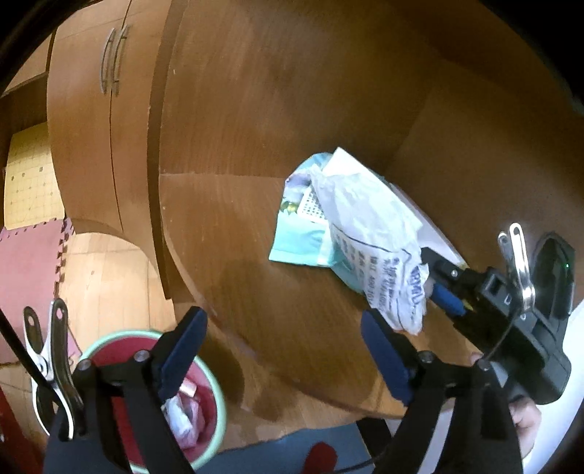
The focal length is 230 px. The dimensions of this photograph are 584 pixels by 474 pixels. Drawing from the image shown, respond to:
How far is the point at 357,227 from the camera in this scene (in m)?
0.148

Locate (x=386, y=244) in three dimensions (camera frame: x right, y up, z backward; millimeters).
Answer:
(71, 2, -140)

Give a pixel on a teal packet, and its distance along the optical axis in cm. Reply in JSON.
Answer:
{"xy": [303, 248], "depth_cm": 18.2}

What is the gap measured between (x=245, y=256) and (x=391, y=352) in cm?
13.6

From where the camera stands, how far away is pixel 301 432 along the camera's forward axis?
417 mm

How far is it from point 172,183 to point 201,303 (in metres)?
0.150

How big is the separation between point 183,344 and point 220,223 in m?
0.133

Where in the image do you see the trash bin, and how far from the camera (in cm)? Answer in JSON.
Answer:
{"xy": [215, 393], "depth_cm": 25.6}

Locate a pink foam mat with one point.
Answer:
(29, 262)

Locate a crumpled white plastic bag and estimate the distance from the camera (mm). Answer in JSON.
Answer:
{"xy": [376, 233], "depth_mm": 143}

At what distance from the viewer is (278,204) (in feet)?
0.823

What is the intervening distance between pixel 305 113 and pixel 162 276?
383 mm

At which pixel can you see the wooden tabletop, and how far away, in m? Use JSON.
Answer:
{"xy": [255, 226], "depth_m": 0.215}

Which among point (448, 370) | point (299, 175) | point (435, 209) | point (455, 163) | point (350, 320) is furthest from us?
point (435, 209)

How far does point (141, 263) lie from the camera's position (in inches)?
23.98

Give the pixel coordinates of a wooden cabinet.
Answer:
[88, 120]

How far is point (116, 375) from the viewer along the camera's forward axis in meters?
0.059

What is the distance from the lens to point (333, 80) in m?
0.205

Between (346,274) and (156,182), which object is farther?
(156,182)

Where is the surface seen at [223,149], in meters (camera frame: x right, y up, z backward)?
(-0.070, 0.115, -0.237)

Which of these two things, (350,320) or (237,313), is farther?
(350,320)

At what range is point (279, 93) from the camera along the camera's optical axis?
0.674ft

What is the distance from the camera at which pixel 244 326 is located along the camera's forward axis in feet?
0.471
